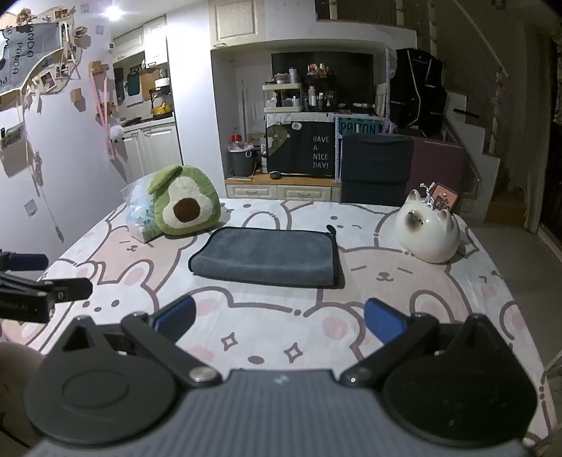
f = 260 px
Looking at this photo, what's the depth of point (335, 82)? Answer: 76.6 in
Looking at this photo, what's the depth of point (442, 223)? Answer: 18.3 in
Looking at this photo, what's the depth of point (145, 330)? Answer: 2.9 in
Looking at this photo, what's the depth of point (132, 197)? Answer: 24.1 in
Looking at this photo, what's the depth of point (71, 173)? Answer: 33.5 in
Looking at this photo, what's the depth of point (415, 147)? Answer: 64.3 in
